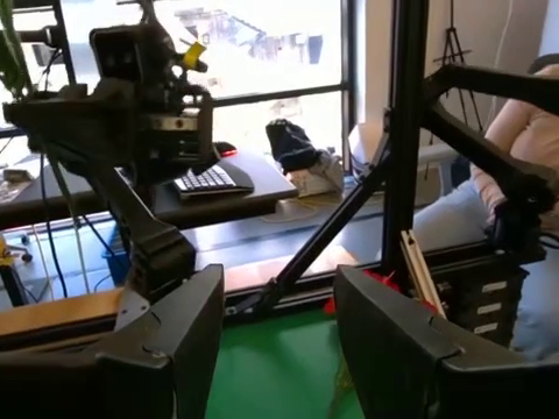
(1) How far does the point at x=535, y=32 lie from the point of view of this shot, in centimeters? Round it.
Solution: The depth is 279cm.
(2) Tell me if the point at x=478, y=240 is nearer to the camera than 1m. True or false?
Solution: true
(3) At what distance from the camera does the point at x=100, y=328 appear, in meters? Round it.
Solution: About 0.56m from the camera.
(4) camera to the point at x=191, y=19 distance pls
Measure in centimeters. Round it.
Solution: Maybe 291cm.
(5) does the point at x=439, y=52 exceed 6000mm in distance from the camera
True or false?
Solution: false
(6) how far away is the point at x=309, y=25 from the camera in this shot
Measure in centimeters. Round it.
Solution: Approximately 313cm.
